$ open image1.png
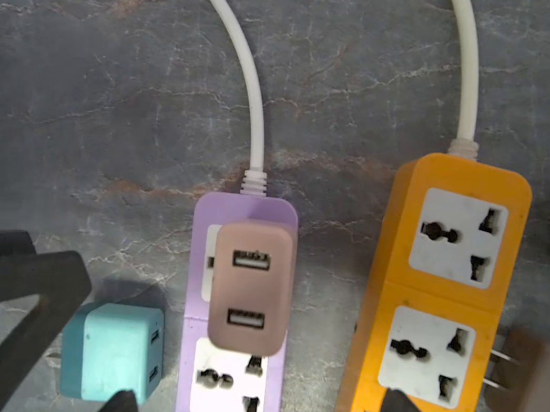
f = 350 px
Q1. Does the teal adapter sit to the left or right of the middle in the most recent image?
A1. left

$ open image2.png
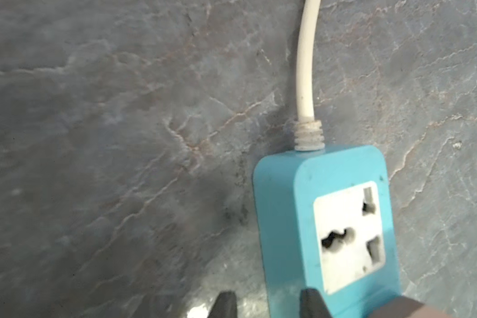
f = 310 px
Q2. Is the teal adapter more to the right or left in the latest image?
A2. right

